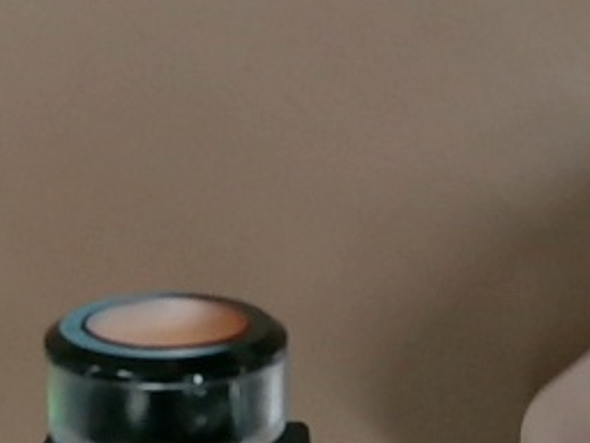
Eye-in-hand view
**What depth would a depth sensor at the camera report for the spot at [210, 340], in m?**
0.126

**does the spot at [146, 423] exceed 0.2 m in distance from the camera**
No.

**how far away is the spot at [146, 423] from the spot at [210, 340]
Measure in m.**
0.015

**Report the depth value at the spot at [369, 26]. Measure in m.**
0.539

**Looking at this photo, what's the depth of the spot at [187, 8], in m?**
0.542

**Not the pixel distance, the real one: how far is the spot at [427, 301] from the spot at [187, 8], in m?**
0.239

